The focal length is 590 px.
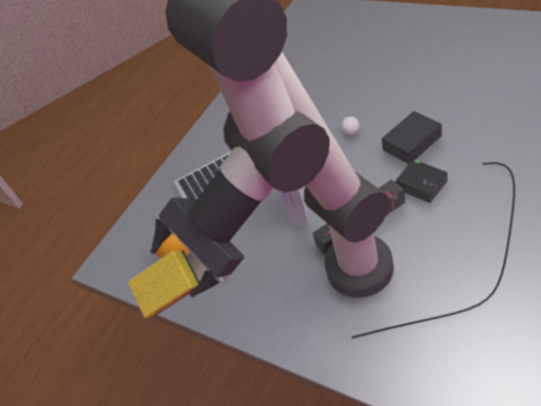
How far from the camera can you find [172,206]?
2.518ft

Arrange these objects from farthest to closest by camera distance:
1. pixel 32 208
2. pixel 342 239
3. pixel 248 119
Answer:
pixel 32 208 > pixel 342 239 > pixel 248 119

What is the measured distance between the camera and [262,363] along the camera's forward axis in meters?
1.02

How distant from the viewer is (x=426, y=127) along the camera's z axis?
122.7 cm

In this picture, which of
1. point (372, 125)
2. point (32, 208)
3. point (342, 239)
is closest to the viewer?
point (342, 239)

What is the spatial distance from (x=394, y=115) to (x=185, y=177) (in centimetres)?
49.3

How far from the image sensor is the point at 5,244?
8.652ft

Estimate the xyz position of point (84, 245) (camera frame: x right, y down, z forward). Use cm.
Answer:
(-80.1, 18.3, 251.9)

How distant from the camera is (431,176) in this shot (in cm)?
115.1

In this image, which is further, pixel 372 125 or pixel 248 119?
pixel 372 125

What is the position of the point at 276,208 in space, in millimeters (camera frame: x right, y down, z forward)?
(12, 12, 1227)

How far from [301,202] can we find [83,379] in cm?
135.4

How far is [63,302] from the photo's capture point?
7.675 feet

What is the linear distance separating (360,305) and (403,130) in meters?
0.41

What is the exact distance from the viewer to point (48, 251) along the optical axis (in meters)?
2.54

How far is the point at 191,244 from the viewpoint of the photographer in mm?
756

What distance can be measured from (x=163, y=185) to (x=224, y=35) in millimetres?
814

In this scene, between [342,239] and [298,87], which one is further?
[342,239]

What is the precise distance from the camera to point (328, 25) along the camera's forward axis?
162.3 centimetres

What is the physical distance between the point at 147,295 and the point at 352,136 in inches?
27.05

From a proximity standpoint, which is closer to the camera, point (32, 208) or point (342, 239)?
point (342, 239)

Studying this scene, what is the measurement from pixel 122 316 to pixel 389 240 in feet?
4.64

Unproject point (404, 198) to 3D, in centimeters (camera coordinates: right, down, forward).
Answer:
(26.0, -0.9, 114.8)
